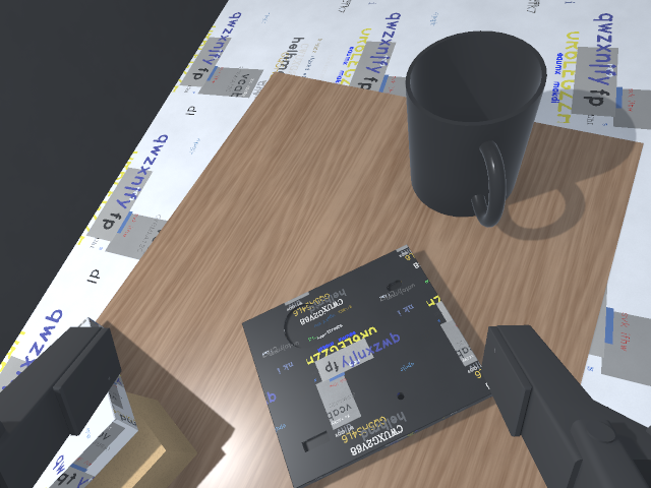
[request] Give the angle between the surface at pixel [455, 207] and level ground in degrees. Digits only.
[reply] 90
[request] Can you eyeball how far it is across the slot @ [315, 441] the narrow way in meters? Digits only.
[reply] 0.007
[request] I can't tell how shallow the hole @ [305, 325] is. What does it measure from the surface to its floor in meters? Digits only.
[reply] 0.003
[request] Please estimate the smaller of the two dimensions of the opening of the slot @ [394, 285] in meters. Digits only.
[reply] 0.006
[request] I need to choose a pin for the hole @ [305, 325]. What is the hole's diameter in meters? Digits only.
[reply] 0.034
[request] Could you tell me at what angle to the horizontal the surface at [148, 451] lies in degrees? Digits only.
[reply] 0
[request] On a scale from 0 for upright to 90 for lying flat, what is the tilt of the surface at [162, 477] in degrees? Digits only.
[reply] 0
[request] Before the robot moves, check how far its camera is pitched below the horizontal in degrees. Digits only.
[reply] 59
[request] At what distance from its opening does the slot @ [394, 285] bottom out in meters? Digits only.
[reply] 0.004
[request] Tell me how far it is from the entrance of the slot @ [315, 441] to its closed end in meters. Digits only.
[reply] 0.004
